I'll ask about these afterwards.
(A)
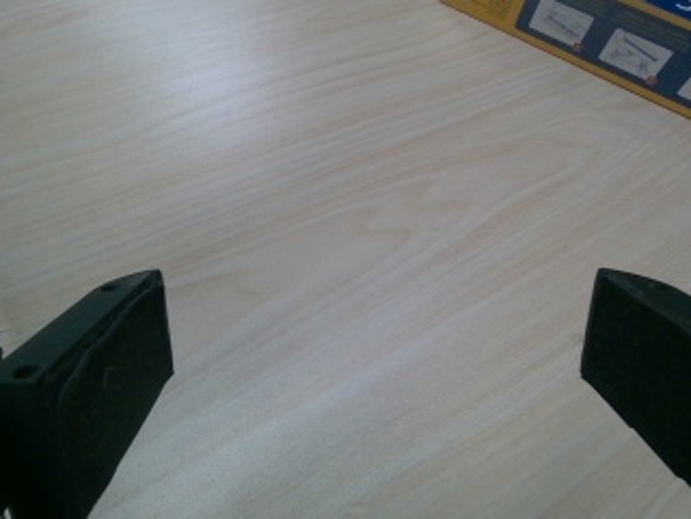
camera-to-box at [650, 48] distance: 304 mm
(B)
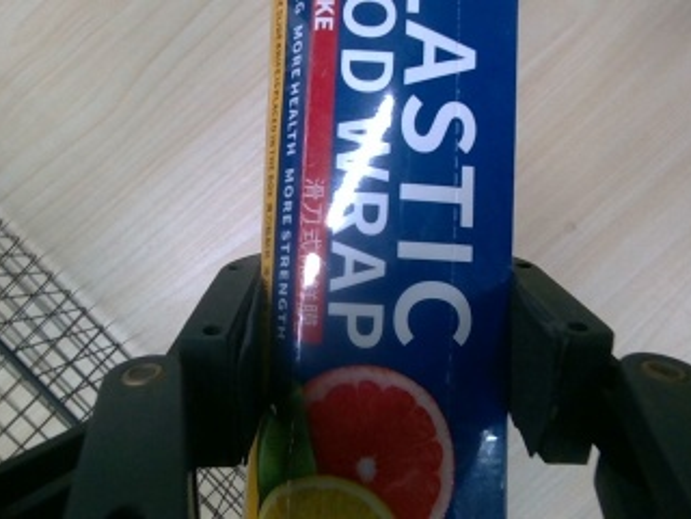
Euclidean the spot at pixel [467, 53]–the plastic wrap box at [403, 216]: 35 mm
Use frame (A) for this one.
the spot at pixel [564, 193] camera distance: 269 mm
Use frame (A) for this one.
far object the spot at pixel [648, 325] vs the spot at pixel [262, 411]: The spot at pixel [262, 411]
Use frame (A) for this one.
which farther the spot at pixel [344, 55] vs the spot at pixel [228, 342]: The spot at pixel [344, 55]
